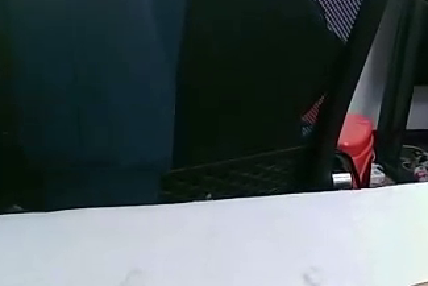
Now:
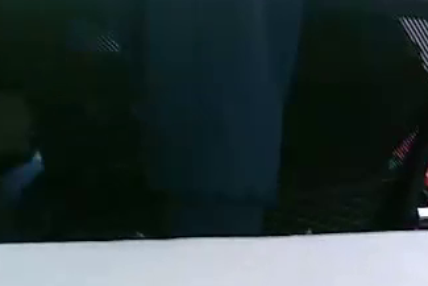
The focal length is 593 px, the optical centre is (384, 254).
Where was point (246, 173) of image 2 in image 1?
[140, 140]
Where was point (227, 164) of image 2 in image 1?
[117, 130]
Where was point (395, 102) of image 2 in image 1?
[298, 62]
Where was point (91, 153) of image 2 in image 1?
out of view
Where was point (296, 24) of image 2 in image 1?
out of view
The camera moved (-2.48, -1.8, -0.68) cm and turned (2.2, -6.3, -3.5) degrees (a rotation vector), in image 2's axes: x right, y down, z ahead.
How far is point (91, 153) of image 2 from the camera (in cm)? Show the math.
In image 1: out of view, so can't triangulate
Depth ≈ 64.7 cm
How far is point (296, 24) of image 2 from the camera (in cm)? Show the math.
In image 1: out of view, so can't triangulate
Depth ≈ 58.3 cm
